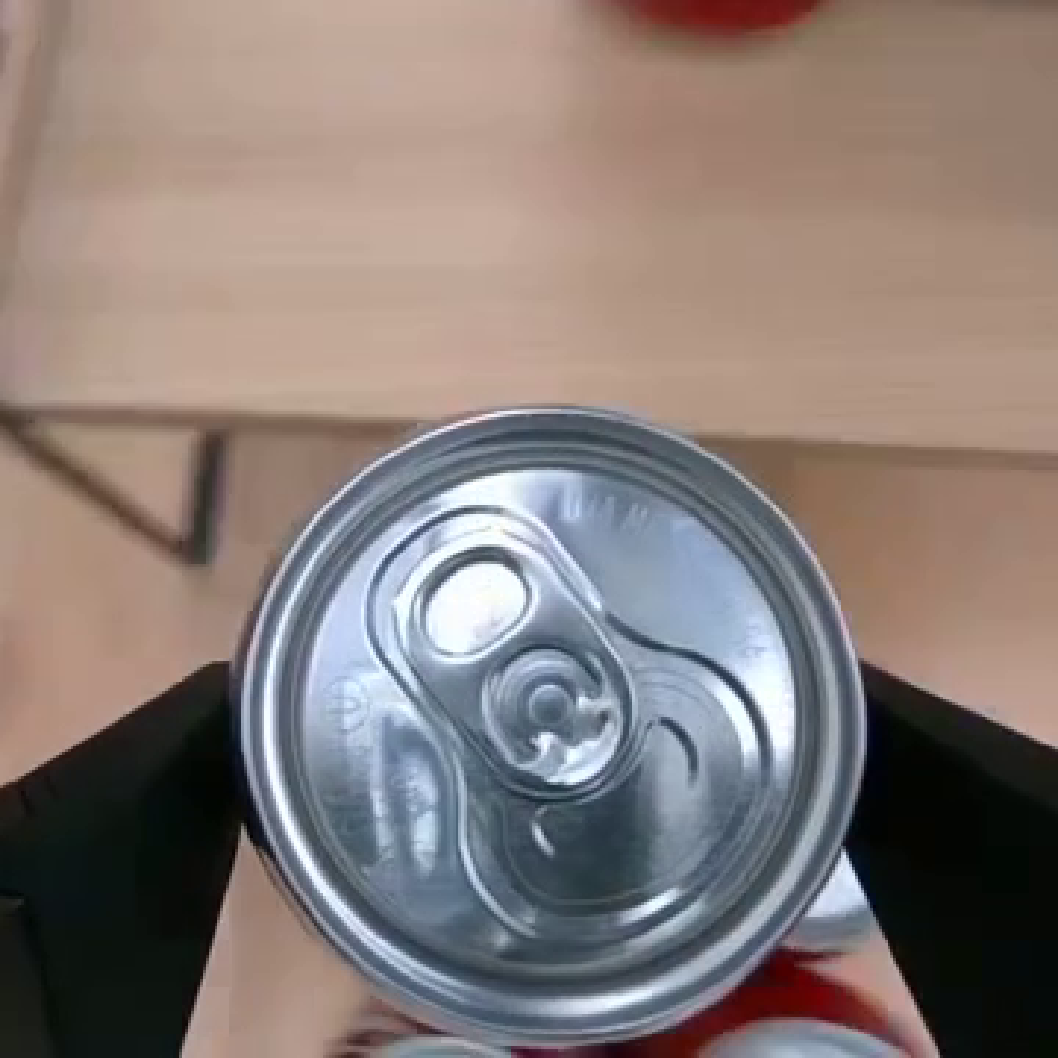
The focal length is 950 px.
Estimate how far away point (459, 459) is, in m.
0.096
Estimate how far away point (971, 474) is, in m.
0.327
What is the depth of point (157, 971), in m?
0.078
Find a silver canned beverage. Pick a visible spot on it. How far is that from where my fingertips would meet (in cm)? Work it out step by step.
Where the fingertips would meet: pixel (546, 693), depth ≈ 10.9 cm
Silver canned beverage: pixel (553, 692), depth ≈ 9.1 cm
Ahead = object depth - fingertip depth = 9.1 - 10.9 = -1.8 cm
Right of the fingertips ≈ -0.1 cm
Down from the fingertips ≈ -0.3 cm
Straight-line distance = √(ahead² + right² + down²) = √((-1.8)² + (-0.1)² + (-0.3)²) = 1.8 cm
